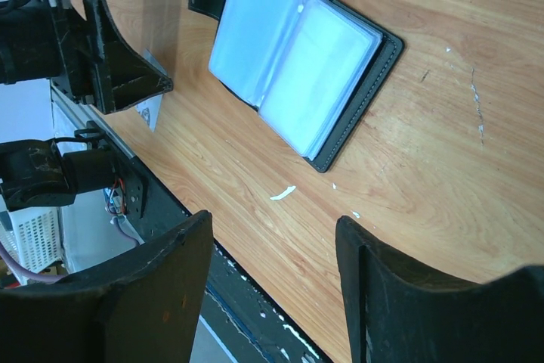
* **the black cover at (372, 71) side relative to gripper (left/right):** right
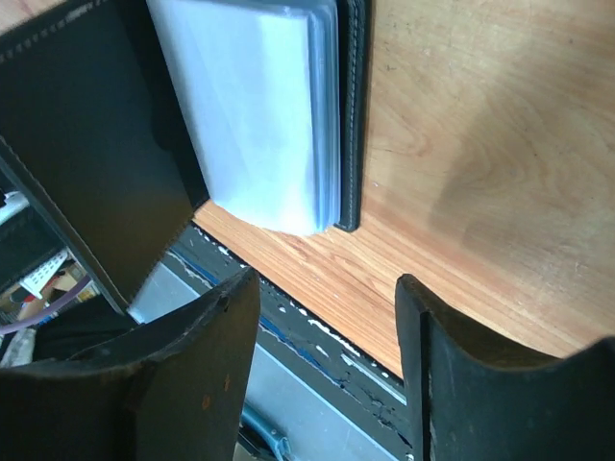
* **the black card holder at (60, 91) side relative to gripper (left/right):** left
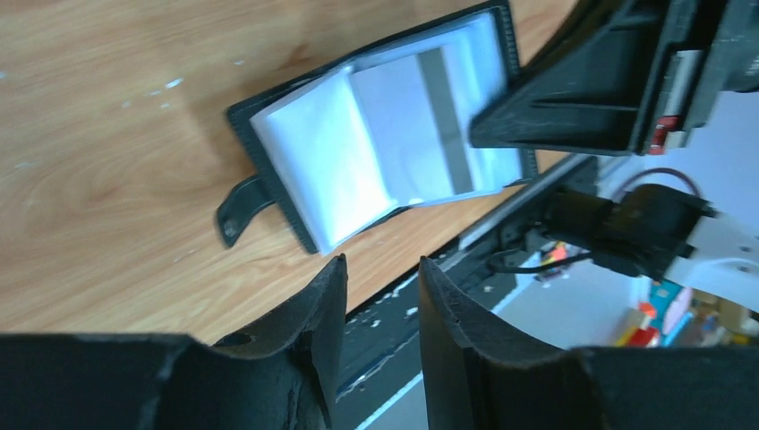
* **the small black stitched card holder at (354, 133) side relative to gripper (left/right):** left
